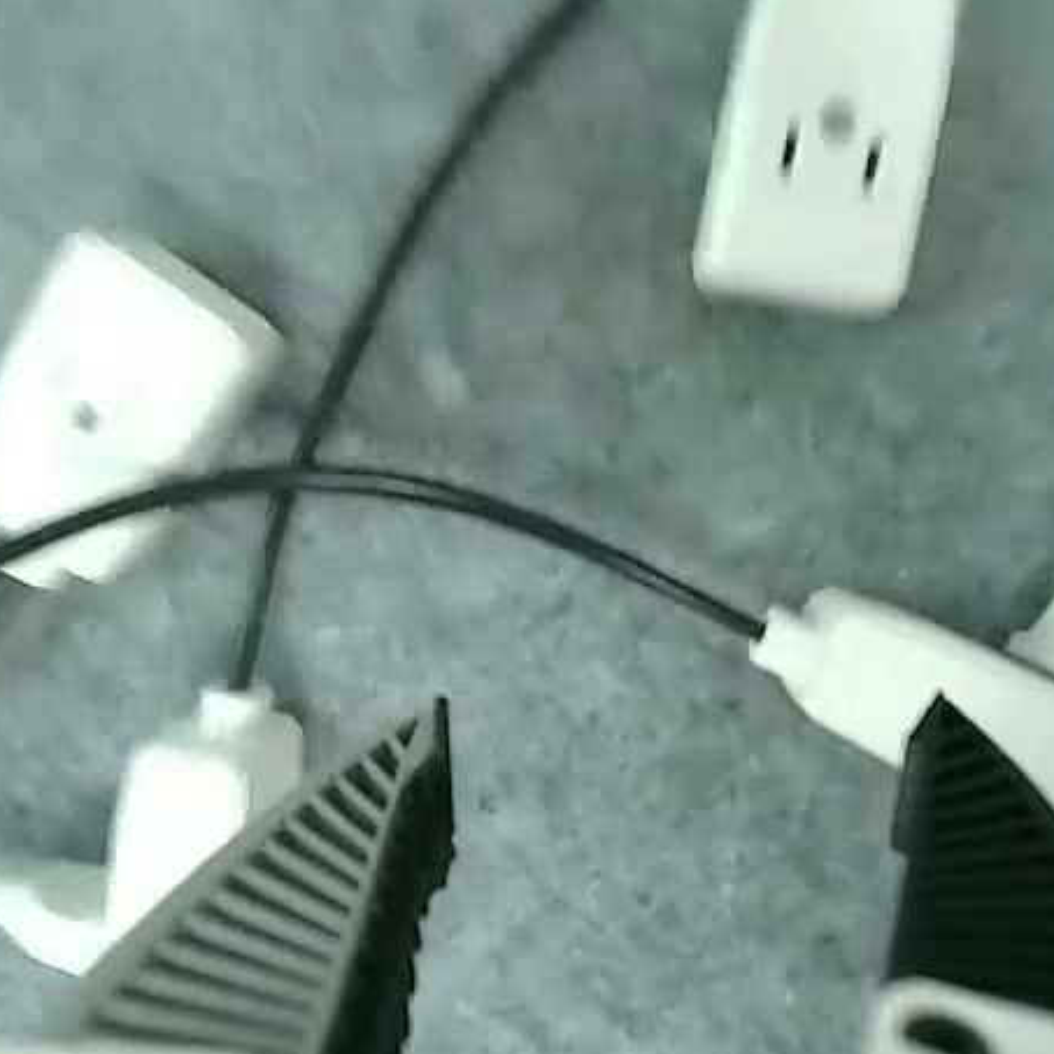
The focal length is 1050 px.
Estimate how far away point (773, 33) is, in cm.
14.8
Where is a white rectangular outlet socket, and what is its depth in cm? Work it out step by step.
Location: (838, 82)
Edges: (719, 120), (934, 160)
Size in pixels = √((934 - 719)² + (160 - 120)²) = 219 px
Actual size ≈ 3.1 cm
Distance = focal length × actual size / size in pixels = 1050 × 3.1 / 219 = 14.9 cm
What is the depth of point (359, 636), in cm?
18.5
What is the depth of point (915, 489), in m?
0.176
